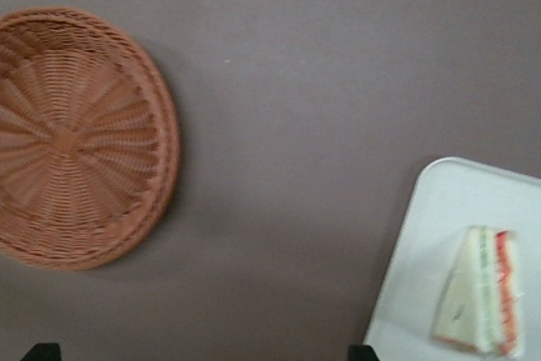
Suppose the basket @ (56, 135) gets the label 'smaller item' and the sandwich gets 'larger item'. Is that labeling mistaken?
Yes
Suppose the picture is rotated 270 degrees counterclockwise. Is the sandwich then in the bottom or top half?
Bottom
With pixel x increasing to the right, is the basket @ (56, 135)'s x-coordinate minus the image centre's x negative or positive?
Negative
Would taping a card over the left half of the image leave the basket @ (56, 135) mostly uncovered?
No
